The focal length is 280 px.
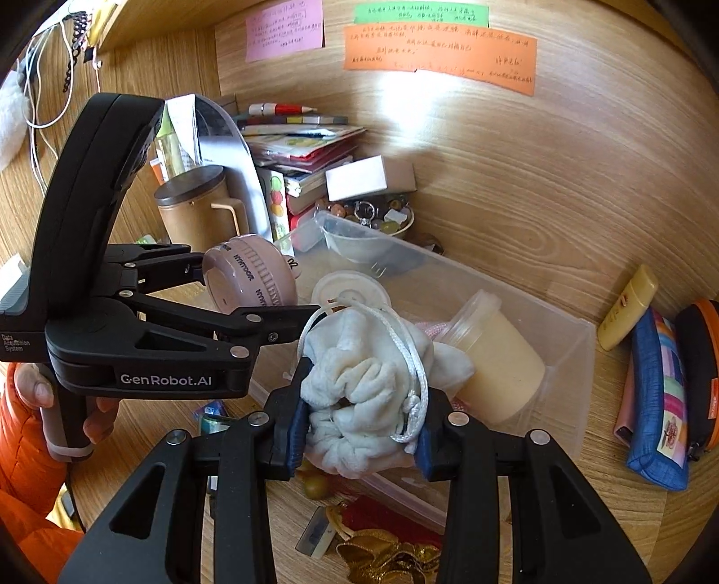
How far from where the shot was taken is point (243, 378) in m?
0.090

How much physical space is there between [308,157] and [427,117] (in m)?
0.133

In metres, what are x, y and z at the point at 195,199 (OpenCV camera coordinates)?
(-0.164, -0.102, 0.238)

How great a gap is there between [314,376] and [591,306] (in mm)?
332

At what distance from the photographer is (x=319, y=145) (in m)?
0.231

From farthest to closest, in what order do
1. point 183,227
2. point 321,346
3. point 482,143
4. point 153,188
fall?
point 153,188 → point 183,227 → point 482,143 → point 321,346

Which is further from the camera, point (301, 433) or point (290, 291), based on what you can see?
point (290, 291)

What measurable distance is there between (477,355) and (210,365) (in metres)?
0.119

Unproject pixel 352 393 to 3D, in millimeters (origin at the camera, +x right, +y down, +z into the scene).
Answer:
(-1, 31, 88)

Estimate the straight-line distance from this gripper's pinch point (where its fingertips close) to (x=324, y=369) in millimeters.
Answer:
40

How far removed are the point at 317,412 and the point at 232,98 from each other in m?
0.477

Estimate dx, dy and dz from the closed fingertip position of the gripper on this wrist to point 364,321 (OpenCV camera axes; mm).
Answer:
(2, -28, -24)

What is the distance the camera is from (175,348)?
0.082 m

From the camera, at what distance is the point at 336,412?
90 mm

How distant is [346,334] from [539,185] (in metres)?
0.253

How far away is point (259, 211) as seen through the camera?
0.957ft

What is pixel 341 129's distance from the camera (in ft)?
0.825

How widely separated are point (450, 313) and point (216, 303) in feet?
0.595

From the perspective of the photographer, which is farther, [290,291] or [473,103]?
[473,103]

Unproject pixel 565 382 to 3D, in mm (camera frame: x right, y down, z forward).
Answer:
(158, 63, 158)

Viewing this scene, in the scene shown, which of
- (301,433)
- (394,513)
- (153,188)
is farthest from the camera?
(153,188)

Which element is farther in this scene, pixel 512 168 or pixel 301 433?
pixel 512 168

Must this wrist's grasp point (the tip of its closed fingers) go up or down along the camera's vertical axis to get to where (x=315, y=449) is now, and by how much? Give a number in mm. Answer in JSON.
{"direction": "down", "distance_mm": 20}

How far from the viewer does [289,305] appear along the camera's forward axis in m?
0.142

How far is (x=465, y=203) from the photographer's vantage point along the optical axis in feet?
0.909

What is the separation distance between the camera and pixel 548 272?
26.0cm

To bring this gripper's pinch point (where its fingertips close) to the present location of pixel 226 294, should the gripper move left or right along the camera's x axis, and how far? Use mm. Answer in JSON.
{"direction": "left", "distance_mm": 72}
